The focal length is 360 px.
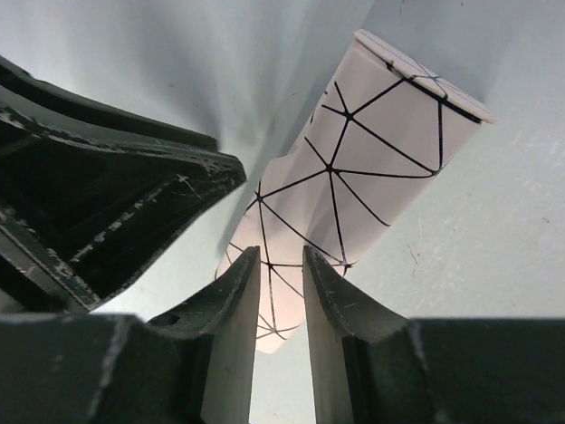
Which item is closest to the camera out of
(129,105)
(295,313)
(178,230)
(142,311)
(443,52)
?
(443,52)

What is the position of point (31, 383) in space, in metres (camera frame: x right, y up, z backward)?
(-0.022, -0.015, -0.031)

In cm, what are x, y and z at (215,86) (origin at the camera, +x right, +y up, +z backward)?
(-3.2, 6.0, -16.8)

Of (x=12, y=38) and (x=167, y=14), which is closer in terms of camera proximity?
(x=167, y=14)

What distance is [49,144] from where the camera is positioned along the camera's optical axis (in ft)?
0.34

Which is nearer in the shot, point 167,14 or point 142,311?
point 167,14

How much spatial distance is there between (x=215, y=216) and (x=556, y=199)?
0.540ft

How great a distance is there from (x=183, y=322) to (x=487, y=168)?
12.5cm

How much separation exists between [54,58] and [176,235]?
0.471 ft

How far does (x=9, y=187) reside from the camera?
0.10 meters

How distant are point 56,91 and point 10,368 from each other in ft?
0.43

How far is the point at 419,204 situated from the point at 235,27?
11.0 centimetres

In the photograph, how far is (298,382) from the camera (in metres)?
0.26

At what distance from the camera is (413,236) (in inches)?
6.44

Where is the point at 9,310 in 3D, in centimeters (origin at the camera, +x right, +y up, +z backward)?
(-8.3, -3.0, -10.7)

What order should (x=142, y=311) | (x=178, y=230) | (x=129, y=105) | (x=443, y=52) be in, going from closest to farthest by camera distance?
(x=443, y=52), (x=178, y=230), (x=129, y=105), (x=142, y=311)

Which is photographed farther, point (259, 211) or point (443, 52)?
point (259, 211)

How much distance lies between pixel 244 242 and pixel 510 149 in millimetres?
114

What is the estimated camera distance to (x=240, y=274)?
0.11 m

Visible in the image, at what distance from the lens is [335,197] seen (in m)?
0.13

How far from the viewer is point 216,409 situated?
0.07 meters

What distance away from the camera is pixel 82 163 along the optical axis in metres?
0.11

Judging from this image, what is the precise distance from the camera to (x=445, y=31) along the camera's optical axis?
0.396 feet
